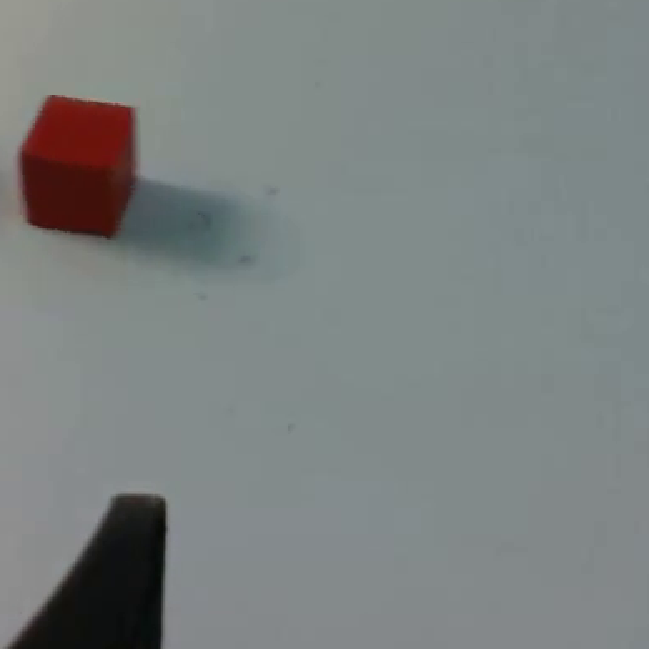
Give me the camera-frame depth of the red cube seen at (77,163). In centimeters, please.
Its depth is about 50.6cm.
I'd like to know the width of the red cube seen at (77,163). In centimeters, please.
Around 6.2cm, I'd say.
